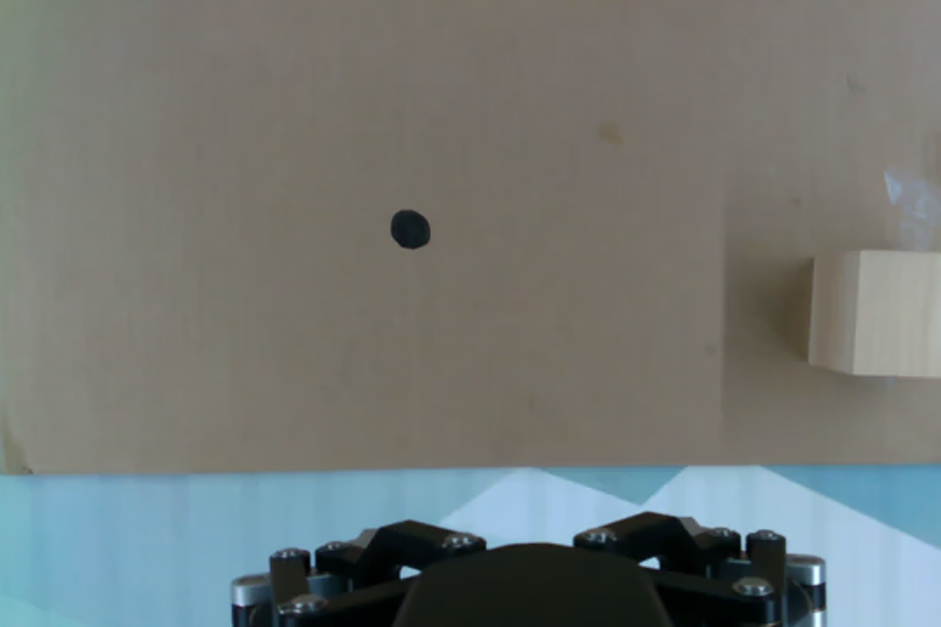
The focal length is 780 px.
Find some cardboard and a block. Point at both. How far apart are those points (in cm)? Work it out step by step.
Cardboard: pixel (638, 148), depth ≈ 43.7 cm
Block: pixel (894, 298), depth ≈ 38.1 cm
Offset across the image ≈ 14.4 cm
Depth offset = 43.7 − 38.1 = 5.6 cm
Straight-line distance = √(offset across the image² + depth offset²) = √(14.4² + 5.6²) = 15.5 cm
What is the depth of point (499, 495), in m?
0.446
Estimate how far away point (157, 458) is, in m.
0.439
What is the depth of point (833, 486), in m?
0.449
